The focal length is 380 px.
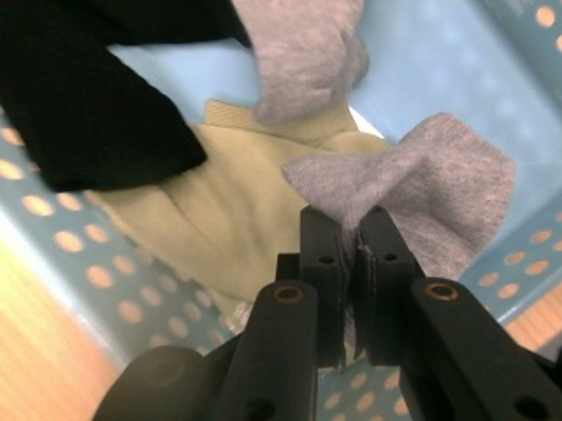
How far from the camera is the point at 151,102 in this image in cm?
17.9

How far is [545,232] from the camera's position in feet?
0.547

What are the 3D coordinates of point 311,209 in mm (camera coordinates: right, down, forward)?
(10, 0, 126)

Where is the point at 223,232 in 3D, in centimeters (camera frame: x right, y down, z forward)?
(-2.7, 1.0, 18.4)

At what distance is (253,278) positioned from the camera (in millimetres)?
183

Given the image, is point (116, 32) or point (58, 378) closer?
point (116, 32)

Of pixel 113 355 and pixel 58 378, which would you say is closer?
pixel 113 355

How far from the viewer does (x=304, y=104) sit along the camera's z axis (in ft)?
0.448

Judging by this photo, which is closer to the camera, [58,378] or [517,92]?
[517,92]

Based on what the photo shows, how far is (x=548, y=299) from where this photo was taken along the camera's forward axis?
0.587ft

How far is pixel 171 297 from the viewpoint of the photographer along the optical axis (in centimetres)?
14.5

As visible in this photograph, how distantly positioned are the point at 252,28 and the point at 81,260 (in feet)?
0.309

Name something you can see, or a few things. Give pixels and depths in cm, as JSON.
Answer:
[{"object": "beige cloth", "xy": [225, 218], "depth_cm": 18.4}]

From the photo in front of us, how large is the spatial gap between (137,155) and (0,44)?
6.5cm

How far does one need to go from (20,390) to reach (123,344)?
0.141 m

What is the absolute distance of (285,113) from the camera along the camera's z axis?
5.41 inches

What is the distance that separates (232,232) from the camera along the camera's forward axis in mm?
184

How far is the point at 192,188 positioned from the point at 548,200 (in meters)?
0.176
